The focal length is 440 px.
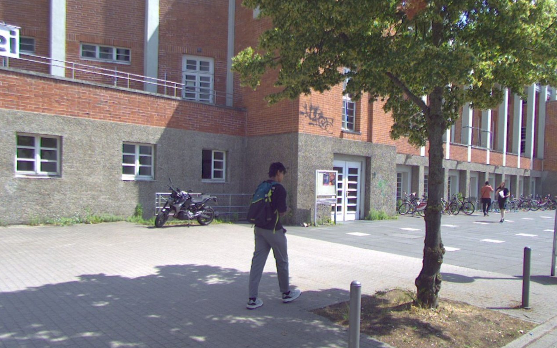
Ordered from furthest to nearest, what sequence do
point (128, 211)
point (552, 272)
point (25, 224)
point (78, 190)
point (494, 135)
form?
point (494, 135) > point (128, 211) > point (78, 190) > point (25, 224) > point (552, 272)

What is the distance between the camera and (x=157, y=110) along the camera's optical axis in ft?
48.0

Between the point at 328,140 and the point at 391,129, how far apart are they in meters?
9.73

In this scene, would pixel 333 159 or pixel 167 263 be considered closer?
pixel 167 263

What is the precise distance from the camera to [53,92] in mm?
12451

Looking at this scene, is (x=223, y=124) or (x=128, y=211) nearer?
(x=128, y=211)

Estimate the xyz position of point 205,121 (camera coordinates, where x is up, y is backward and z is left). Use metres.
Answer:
(1.82, -15.89, 2.64)

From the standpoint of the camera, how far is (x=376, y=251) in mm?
9764

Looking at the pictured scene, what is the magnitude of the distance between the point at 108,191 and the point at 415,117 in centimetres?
1031

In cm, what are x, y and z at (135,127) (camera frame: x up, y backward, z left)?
(145, -1409, 461)

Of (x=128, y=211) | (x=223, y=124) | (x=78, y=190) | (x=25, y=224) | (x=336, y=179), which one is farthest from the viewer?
(x=223, y=124)

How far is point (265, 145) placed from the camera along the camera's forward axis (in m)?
16.2

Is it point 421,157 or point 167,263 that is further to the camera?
point 421,157

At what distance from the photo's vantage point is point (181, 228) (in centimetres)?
1244

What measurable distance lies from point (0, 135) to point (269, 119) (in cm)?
841

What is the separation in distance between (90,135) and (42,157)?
3.21 metres

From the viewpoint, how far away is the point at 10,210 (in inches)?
461

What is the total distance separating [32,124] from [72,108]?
1.20 meters

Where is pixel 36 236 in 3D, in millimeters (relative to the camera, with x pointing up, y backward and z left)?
(-1384, -9930, 5529)

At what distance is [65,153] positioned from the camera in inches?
498

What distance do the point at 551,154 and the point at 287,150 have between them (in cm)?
3263

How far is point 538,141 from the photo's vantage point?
38.9 metres

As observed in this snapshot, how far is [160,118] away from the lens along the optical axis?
14.7 meters
